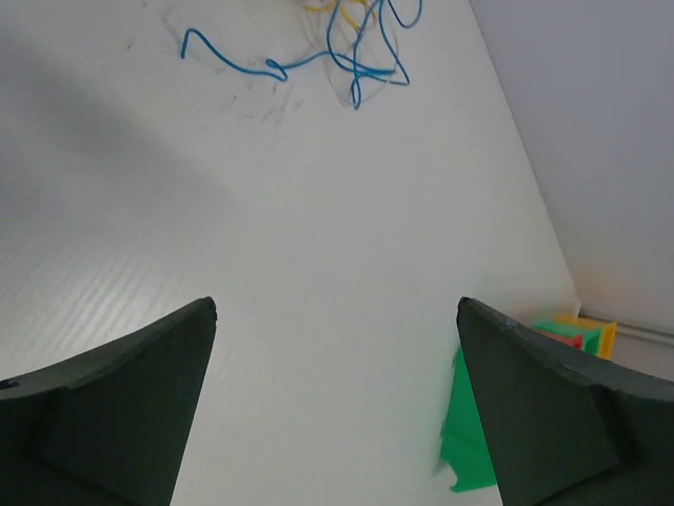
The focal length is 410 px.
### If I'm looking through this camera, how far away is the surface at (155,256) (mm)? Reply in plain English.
220 mm or so.

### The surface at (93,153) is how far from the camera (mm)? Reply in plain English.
192 mm, roughly.

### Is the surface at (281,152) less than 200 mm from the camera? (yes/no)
no

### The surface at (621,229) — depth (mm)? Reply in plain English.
Roughly 586 mm from the viewpoint.

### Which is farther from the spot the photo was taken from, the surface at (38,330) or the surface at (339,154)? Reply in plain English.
My answer is the surface at (339,154).

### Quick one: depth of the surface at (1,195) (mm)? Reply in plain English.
I'd estimate 171 mm.

